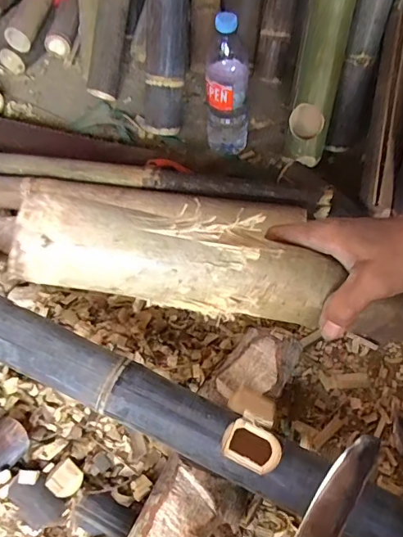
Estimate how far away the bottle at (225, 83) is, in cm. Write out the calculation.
Edge pixels: (227, 10), (227, 155)
Actual size: about 24.0 cm
Size in pixels = 155 - 10 = 145 px
Focal length: about 460 px
Distance from the camera = focal length * actual size / size in pixels = 460 * 24.0 / 145 = 76.1 cm
